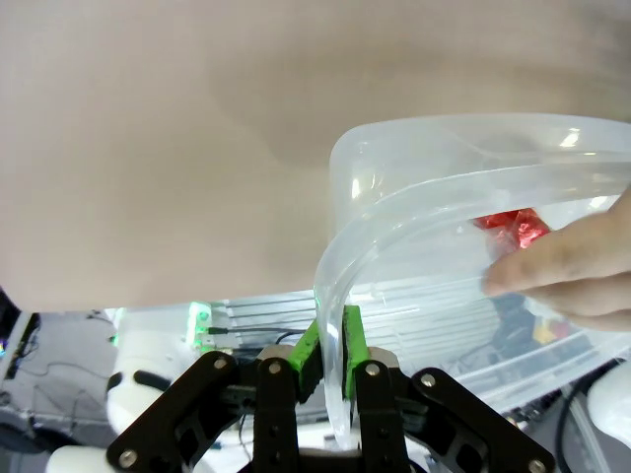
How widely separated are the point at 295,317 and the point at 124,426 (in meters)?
0.363

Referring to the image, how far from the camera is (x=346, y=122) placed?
297 mm

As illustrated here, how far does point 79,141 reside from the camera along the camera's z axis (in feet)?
0.886

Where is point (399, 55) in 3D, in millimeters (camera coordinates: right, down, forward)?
(70, -154, 263)

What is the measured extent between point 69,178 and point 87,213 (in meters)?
0.043

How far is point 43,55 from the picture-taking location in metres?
0.213

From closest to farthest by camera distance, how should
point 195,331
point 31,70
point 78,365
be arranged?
point 31,70 < point 195,331 < point 78,365

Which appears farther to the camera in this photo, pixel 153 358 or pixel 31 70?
pixel 153 358

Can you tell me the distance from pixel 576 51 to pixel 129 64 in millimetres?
424

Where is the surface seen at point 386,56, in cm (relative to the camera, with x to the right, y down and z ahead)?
(5.9, -15.2, 26.3)

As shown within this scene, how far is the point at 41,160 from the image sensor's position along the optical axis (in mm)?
272

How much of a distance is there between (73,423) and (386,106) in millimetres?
3511

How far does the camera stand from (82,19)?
0.204 meters

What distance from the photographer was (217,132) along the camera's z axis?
0.946ft

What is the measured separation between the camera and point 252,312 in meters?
0.632

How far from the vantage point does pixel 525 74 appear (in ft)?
0.907

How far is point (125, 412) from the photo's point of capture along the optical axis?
15.77 inches

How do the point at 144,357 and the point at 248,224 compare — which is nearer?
the point at 248,224

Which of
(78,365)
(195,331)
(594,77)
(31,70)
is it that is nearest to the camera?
(31,70)

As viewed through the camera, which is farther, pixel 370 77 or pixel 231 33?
pixel 370 77

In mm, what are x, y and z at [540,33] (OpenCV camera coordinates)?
(214, -198, 250)

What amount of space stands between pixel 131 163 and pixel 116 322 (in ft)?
1.276

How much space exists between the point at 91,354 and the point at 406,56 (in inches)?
92.27
